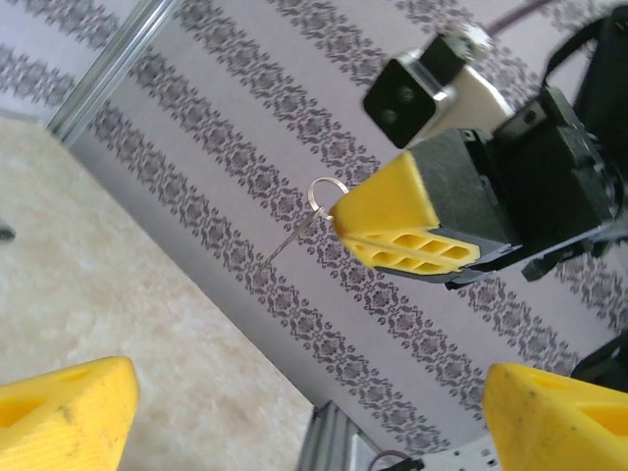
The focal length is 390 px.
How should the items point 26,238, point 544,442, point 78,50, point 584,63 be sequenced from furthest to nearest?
point 78,50, point 584,63, point 26,238, point 544,442

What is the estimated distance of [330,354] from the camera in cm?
71.2

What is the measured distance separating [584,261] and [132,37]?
874mm

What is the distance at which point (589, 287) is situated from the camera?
0.631 m

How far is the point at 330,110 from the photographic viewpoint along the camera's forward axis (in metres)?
0.673

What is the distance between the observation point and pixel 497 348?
663 millimetres

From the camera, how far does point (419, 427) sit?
0.698 meters

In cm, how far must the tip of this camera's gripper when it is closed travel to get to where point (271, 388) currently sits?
55.1

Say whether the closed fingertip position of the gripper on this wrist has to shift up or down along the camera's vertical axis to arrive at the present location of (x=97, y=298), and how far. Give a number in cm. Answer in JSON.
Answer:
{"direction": "down", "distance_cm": 3.9}

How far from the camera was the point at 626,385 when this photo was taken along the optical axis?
0.405 m

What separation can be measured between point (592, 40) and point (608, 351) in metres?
0.354

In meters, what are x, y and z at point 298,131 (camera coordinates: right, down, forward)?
(-0.015, -0.189, 0.686)

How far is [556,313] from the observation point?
643 millimetres

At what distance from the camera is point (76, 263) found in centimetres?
48.7

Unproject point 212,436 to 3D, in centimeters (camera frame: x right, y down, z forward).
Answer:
(-10.9, 22.6, 43.8)

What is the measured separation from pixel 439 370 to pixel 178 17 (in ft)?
2.604

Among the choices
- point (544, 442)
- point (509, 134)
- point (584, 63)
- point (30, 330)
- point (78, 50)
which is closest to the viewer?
point (544, 442)

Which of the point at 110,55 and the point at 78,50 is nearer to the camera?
the point at 78,50

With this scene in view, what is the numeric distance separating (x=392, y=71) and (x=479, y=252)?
0.113 meters

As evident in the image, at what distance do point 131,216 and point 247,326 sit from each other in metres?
0.305

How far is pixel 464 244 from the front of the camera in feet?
0.517

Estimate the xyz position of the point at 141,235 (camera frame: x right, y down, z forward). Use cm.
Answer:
(-28.6, -0.5, 66.5)

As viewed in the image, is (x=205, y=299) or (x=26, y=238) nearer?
(x=26, y=238)

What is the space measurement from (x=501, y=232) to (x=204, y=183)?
634 millimetres

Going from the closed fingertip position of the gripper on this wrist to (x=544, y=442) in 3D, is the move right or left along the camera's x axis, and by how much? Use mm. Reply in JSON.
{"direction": "right", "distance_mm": 44}

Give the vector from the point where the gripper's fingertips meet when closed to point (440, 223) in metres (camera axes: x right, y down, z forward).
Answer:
(0.049, -0.040, 0.052)

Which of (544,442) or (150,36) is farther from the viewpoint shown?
(150,36)
